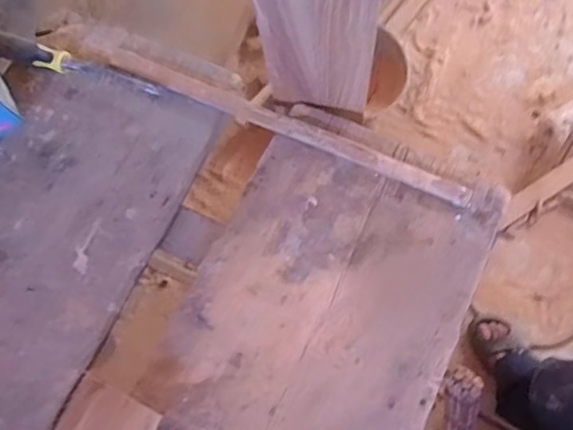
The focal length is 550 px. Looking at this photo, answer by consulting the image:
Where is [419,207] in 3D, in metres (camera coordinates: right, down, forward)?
(0.160, -0.009, 0.654)

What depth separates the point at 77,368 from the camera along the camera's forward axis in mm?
632

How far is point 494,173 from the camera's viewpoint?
1.407 m

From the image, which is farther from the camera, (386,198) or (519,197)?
(519,197)

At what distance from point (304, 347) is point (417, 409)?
13.9 cm

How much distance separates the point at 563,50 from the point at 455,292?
118.2cm

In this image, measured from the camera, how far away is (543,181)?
136.2 cm

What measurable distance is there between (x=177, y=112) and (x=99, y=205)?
153 mm

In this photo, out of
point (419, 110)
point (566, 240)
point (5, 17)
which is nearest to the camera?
point (5, 17)

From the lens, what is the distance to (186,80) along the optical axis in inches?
28.56

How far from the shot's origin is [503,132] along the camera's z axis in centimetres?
141.6

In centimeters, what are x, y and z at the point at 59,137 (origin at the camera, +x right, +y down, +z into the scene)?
(-29.2, -10.1, 73.3)

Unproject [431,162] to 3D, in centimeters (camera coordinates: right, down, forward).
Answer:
(17.8, -6.4, 66.7)

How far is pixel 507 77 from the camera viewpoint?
1.491m

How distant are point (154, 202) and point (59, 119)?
17.6 cm

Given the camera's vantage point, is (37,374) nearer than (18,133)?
Yes

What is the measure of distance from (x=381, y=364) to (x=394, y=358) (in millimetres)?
16

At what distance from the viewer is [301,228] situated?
66.1 centimetres

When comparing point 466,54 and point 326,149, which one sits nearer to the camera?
point 326,149

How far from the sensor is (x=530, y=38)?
150.0 centimetres

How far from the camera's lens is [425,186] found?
65.8 cm

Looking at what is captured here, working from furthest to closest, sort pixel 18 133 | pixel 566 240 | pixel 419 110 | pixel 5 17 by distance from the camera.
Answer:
1. pixel 419 110
2. pixel 566 240
3. pixel 5 17
4. pixel 18 133

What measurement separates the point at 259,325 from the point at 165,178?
22.2 cm
